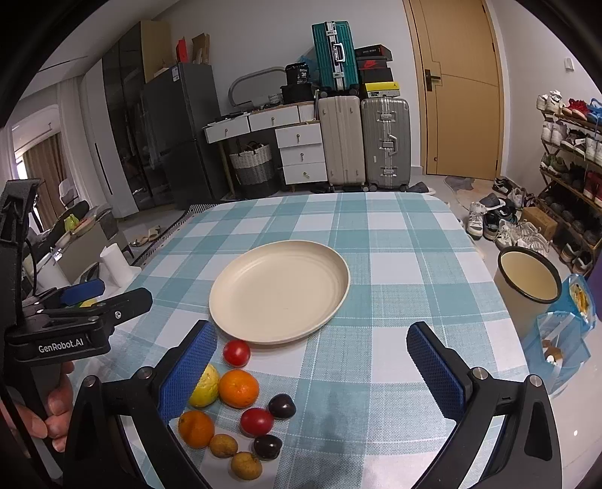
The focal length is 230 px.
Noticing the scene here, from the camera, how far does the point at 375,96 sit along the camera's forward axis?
53.93 inches

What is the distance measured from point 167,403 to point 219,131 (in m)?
2.10

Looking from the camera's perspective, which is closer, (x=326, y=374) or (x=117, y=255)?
(x=326, y=374)

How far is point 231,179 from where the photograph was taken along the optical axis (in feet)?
6.69

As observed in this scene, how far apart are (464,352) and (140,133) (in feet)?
9.91

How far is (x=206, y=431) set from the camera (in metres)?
0.16

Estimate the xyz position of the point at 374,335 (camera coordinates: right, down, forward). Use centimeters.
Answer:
(7.5, 9.0, 26.0)

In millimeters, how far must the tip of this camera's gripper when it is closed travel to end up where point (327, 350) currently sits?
143

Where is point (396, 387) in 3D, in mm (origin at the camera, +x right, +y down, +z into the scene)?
(87, 131, 202)

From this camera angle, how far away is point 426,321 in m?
0.26

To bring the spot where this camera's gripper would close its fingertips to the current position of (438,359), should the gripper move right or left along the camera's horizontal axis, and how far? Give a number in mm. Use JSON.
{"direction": "right", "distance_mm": 47}

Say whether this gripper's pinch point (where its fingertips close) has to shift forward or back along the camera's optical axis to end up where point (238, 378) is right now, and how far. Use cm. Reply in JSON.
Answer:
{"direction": "forward", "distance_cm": 7.5}

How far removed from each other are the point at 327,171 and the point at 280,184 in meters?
0.50

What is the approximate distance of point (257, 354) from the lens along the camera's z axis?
259mm

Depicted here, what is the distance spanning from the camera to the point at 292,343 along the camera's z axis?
10.50 inches

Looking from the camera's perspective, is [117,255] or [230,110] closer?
[117,255]

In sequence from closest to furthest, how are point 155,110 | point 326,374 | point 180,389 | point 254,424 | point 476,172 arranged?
1. point 180,389
2. point 254,424
3. point 326,374
4. point 155,110
5. point 476,172

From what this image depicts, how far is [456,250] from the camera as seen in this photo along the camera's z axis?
0.36 meters

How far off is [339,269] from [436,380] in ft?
0.88

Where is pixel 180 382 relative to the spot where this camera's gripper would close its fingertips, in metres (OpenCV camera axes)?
(-0.050, 0.009, -0.062)

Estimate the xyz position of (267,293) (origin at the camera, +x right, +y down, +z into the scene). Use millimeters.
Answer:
(-65, 49, 336)

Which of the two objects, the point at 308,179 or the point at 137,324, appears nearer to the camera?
the point at 137,324

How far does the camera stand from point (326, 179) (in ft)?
6.00

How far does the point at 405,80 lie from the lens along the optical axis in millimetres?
1531

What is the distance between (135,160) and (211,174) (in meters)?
1.24

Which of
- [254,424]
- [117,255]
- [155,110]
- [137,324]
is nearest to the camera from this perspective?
[254,424]

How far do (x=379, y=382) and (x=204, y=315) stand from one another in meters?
0.26
